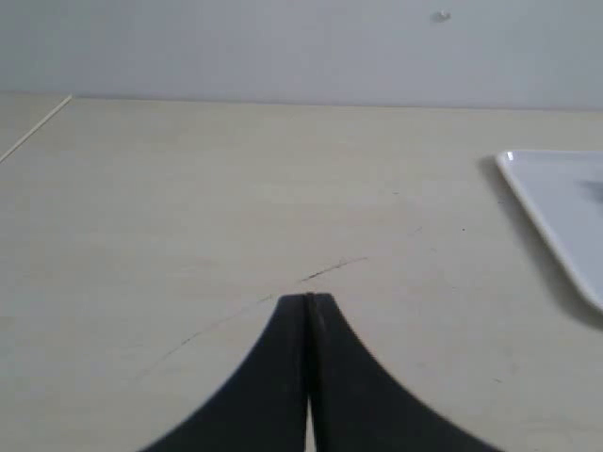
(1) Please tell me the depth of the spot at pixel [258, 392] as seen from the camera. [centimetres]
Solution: I'd estimate 7.4 centimetres.
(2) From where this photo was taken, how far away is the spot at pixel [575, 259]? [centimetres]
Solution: I'd say 39.7 centimetres.
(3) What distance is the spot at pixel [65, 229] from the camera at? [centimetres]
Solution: 41.6 centimetres, roughly.
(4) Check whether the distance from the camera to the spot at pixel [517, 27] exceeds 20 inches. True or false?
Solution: True
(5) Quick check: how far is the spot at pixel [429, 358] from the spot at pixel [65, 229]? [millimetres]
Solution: My estimate is 323 millimetres.
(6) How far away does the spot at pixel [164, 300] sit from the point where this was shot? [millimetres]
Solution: 348 millimetres.
